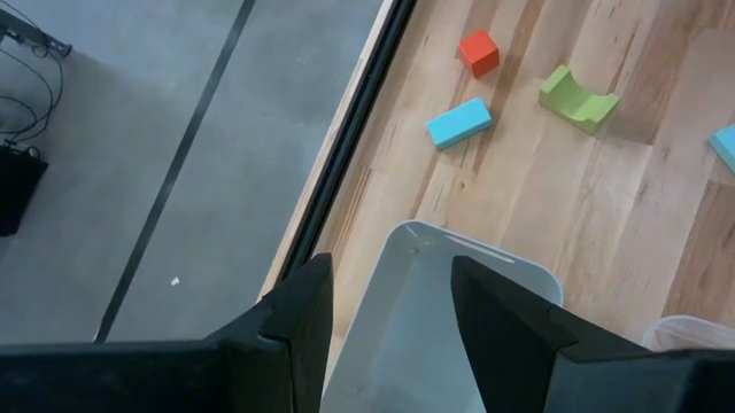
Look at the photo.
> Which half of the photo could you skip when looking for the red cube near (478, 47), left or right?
left
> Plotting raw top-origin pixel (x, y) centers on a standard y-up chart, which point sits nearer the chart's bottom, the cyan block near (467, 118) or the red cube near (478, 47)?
the red cube
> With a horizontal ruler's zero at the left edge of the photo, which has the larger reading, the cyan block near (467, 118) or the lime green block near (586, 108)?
the lime green block
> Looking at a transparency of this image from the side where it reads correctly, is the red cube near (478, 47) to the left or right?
right
